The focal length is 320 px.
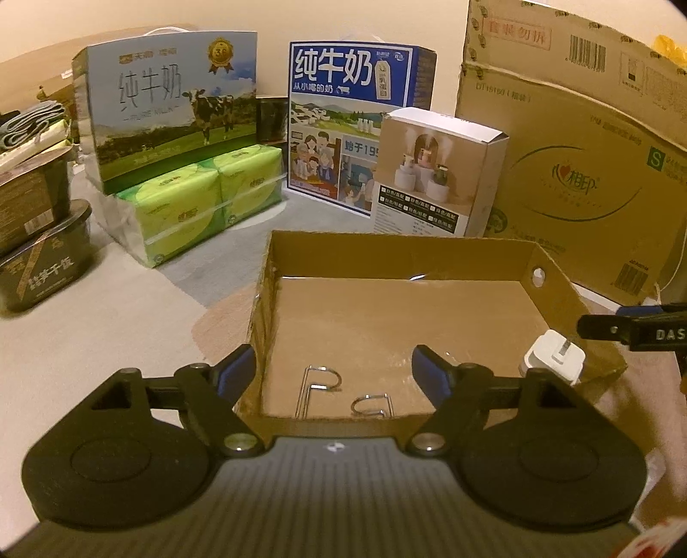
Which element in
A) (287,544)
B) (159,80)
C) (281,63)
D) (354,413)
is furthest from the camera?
(281,63)

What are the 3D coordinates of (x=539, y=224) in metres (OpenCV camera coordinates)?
(0.306, -0.071, 0.407)

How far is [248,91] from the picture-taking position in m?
0.441

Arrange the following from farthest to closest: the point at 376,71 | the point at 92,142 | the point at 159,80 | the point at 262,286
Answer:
the point at 376,71 → the point at 159,80 → the point at 92,142 → the point at 262,286

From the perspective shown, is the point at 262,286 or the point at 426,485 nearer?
the point at 426,485

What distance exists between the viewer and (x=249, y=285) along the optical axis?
0.358 m

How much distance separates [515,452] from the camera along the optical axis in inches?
1.98

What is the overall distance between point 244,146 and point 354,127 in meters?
0.183

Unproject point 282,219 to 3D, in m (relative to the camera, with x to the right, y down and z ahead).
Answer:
(-0.082, -0.081, 0.489)

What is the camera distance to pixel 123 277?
35.2cm

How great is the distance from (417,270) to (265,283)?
0.611 ft

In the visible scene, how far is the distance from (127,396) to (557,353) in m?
0.332

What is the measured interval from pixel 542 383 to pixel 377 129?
43.3 centimetres

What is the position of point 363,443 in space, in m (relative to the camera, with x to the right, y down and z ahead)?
(0.006, 0.036, 0.060)

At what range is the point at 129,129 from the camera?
315 millimetres

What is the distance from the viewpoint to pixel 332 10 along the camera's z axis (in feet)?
3.043

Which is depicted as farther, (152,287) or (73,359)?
(152,287)

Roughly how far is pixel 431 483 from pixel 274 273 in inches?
12.27

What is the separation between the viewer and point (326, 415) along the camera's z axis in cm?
23.5

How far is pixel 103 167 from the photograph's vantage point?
1.010 ft

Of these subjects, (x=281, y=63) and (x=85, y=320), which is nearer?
(x=85, y=320)

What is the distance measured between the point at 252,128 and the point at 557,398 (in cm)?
53.7

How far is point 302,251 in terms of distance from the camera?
0.348 metres
